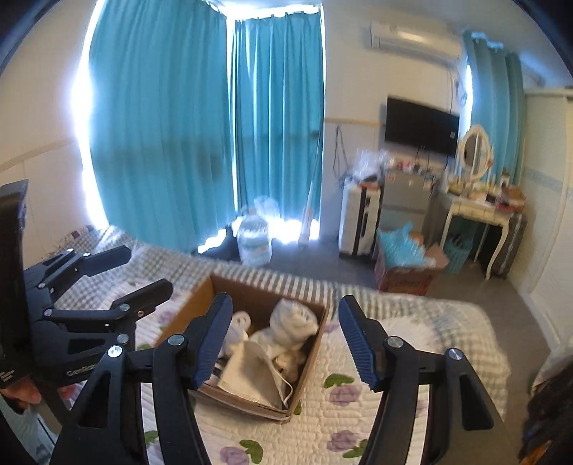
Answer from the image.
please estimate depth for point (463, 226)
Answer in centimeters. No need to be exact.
about 165 cm
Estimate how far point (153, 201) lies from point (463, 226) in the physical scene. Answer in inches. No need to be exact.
about 105 in
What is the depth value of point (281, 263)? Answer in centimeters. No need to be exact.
about 185 cm
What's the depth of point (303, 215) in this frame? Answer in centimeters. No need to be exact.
about 220 cm
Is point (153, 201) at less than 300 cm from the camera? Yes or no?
yes
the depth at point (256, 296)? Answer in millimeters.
about 382 mm
